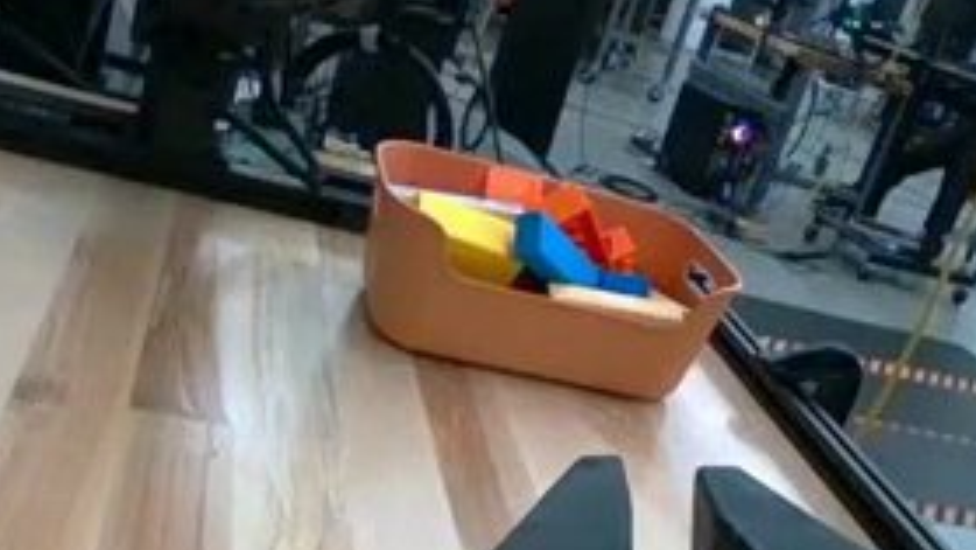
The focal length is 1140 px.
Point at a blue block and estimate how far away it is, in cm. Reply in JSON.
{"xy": [550, 253], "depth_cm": 60.0}
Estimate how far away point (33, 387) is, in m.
0.446
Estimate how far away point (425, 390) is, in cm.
56.4
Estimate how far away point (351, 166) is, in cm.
80.6
